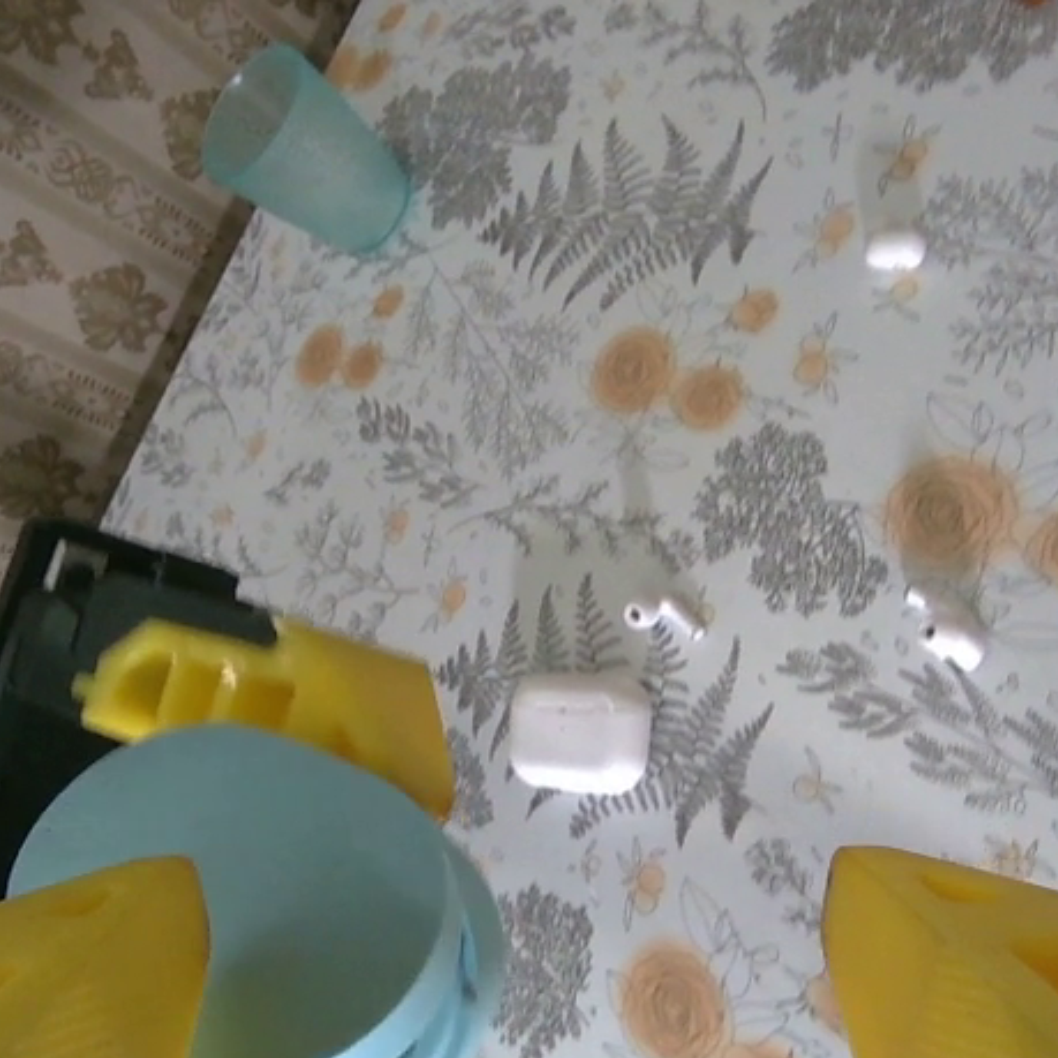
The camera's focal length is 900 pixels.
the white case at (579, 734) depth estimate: 34.0 cm.
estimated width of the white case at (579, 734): 5.6 cm.
